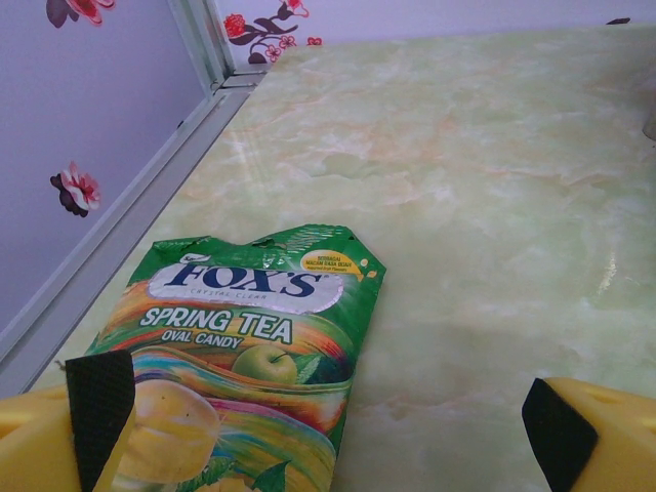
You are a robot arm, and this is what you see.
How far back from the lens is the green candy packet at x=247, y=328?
6.4 in

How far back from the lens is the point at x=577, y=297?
7.1 in

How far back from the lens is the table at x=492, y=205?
8.9 in

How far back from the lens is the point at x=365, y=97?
13.2 in

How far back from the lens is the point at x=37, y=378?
8.7 in

